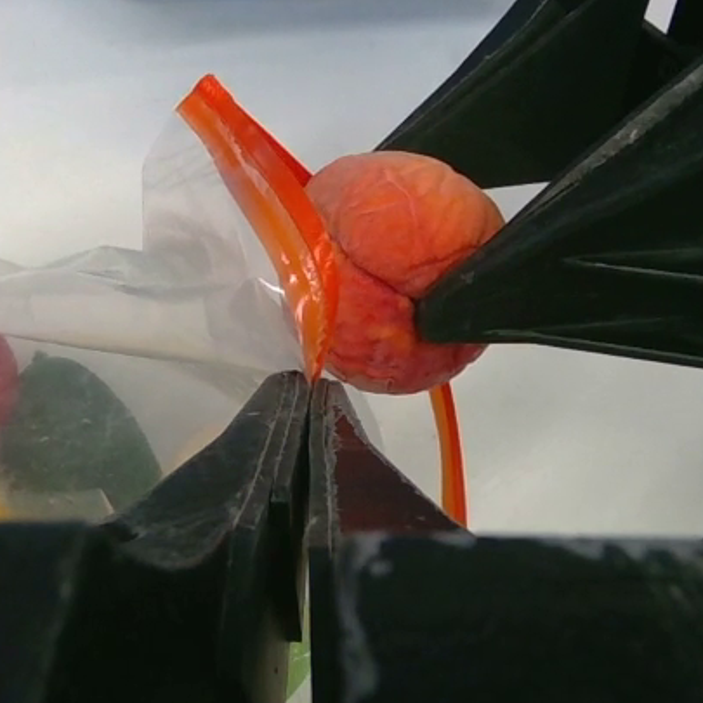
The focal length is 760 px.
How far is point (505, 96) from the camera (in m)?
0.216
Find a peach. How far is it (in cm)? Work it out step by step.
Location: (408, 216)
Edges: (398, 151), (426, 389)
Size in the image = √((426 - 398)² + (389 - 151)²) = 240 px
Physical size ≈ 6.0 cm
Distance = focal length × physical size / size in the image = 760 × 6.0 / 240 = 19.0 cm
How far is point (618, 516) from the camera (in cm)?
43.2
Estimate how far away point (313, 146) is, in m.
0.453
